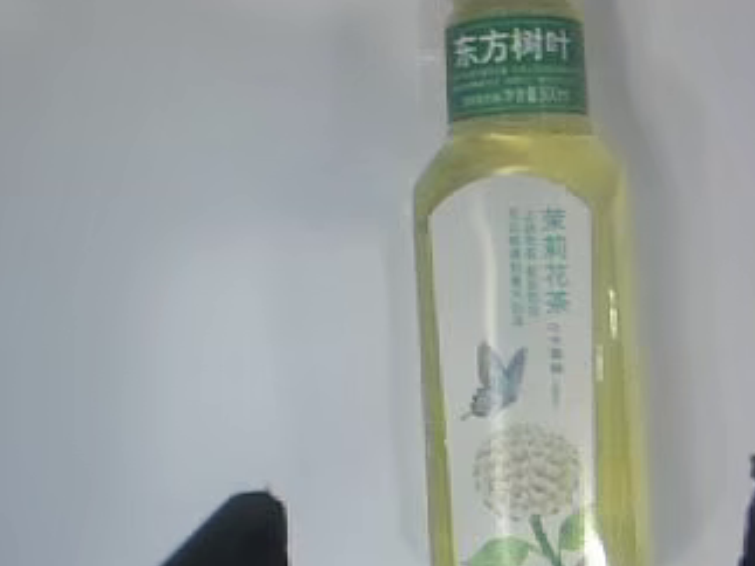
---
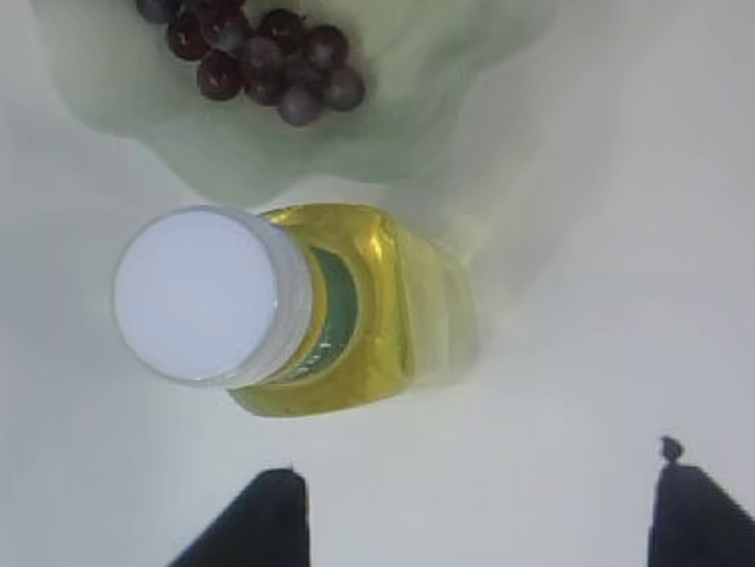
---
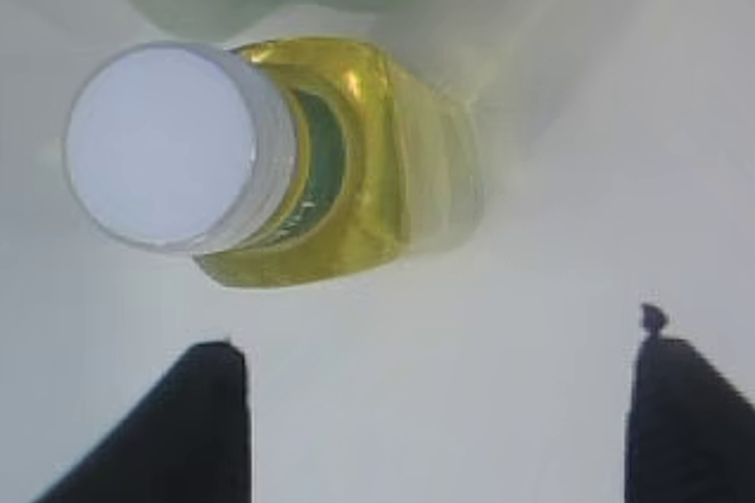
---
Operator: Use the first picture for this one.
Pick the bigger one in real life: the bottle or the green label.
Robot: The bottle.
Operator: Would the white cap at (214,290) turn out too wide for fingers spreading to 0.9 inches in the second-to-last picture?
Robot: Yep.
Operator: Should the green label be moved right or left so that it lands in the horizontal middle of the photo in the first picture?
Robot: Left.
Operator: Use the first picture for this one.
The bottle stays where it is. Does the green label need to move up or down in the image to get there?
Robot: Down.
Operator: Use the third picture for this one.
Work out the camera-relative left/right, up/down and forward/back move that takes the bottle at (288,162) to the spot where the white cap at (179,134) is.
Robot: 0.7 inches to the left, 0.2 inches up and 0.5 inches back.
